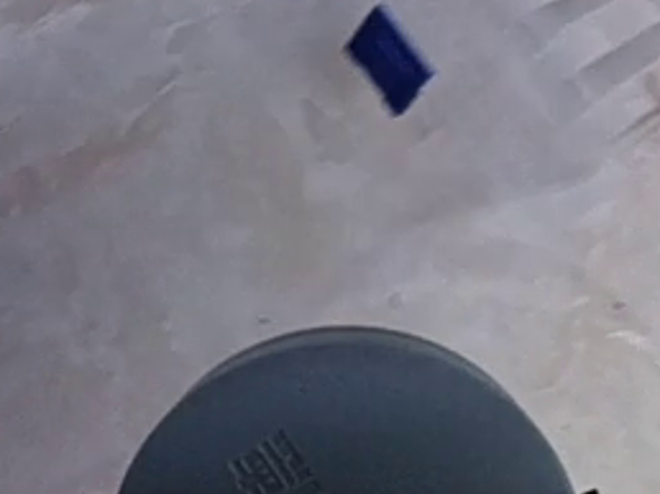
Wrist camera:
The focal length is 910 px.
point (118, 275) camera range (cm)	24
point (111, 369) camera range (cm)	23
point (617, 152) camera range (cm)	29
